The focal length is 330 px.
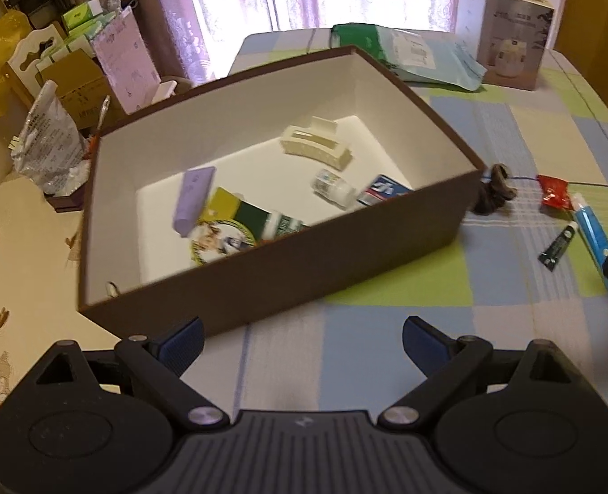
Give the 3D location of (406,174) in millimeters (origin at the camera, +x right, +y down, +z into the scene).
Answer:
(122, -86, 379)

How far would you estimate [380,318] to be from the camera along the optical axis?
0.990 feet

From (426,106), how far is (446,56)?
31.3 cm

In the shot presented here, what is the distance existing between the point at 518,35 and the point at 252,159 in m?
0.483

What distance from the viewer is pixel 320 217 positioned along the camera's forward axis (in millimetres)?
369

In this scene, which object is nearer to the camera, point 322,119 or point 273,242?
point 273,242

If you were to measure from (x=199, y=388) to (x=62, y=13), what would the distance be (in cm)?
198.3

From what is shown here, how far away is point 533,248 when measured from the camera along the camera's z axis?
0.317 metres

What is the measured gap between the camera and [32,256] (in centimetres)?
76.7

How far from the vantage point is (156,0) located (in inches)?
45.58

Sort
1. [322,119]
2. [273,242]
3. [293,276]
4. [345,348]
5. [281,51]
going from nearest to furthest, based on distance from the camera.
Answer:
[273,242], [293,276], [345,348], [322,119], [281,51]

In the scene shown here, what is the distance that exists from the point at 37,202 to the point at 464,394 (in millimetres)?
1282

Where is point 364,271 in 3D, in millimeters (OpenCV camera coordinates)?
(56, 23, 306)

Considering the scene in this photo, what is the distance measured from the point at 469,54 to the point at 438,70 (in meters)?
0.078

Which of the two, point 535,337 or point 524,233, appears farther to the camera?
point 524,233

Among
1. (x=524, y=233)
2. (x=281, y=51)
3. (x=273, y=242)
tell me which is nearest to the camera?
(x=273, y=242)

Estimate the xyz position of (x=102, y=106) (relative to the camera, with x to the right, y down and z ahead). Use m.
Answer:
(-0.655, -0.452, 0.872)

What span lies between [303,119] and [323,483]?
445 mm

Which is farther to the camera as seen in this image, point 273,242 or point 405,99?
point 405,99

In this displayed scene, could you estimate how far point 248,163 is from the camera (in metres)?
0.426

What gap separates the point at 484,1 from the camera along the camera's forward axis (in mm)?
350

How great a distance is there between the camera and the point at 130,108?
990mm

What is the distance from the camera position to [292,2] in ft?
4.052
